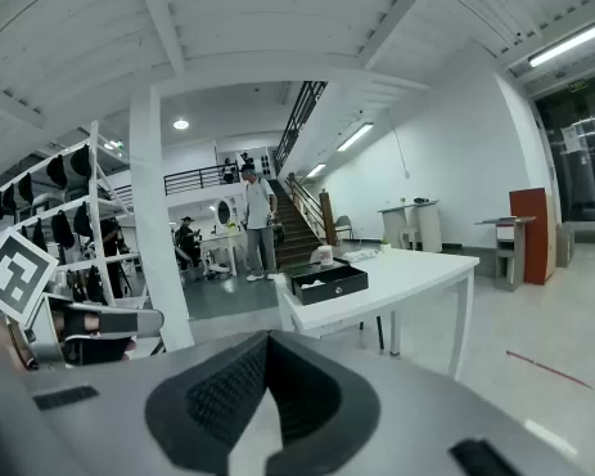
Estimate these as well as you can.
Need to know the nearer one: the spot at (97, 264) or the spot at (384, 129). Tell me briefly. Answer: the spot at (97, 264)
what depth is the spot at (219, 324) at
Tell me briefly. Answer: 5.6ft.
Along the camera's depth axis, how much farther is the spot at (364, 169) than the spot at (451, 230)? Tell me briefly. Answer: About 5.4ft further away.
Depth-wise, which is further back, the spot at (177, 302) or the spot at (258, 279)? Answer in a sentence. Answer: The spot at (258, 279) is the more distant one.
